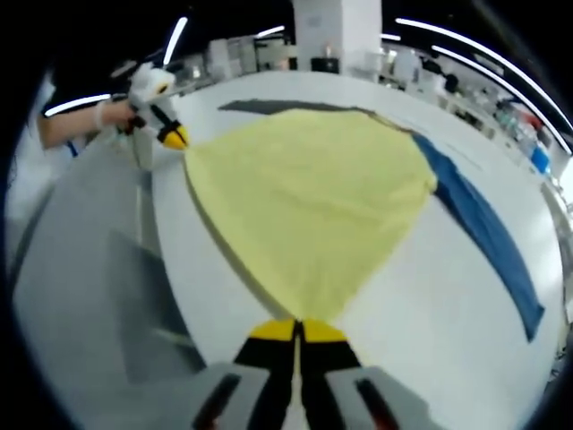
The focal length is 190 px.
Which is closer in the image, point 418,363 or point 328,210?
point 418,363

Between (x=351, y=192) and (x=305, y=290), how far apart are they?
0.408 ft

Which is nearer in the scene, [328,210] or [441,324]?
[441,324]

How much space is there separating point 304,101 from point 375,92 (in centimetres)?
42.1

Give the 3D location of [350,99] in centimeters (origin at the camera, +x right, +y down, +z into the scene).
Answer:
(17.7, -42.2, 47.3)

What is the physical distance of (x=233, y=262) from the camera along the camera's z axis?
163 mm

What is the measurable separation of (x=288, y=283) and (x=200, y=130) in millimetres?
441

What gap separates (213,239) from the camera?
0.586ft

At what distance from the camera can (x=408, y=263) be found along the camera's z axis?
15.1 cm

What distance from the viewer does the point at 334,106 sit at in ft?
1.363

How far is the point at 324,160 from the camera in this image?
24.5 centimetres

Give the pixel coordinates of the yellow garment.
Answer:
(309,197)

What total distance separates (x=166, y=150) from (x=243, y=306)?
0.414 meters

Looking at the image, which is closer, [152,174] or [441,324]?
[441,324]

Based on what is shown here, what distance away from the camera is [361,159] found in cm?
24.4

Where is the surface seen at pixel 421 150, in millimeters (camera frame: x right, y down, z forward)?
(240, -156, 273)

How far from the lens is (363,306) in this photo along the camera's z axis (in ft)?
0.436

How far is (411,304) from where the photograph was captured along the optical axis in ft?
0.423

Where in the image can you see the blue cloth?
[488, 237]
